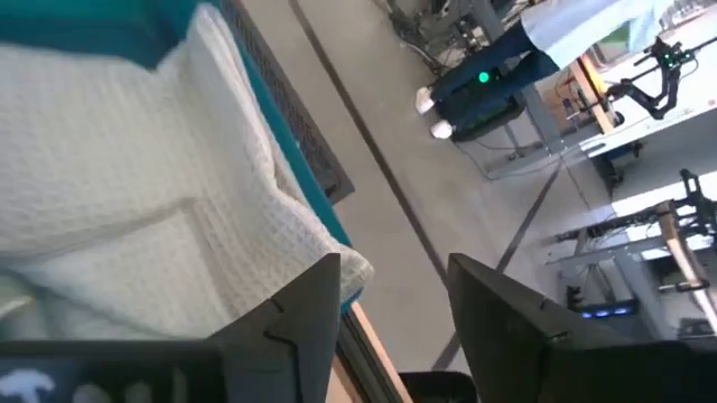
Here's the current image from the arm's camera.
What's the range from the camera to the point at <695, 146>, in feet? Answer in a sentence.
The point at <695, 146> lies at roughly 13.0 feet from the camera.
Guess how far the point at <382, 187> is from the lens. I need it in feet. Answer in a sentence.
The range from the camera to the point at <382, 187> is 5.8 feet.
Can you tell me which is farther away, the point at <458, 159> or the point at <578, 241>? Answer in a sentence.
Between the point at <578, 241> and the point at <458, 159>, the one that lies farther from the camera is the point at <578, 241>.
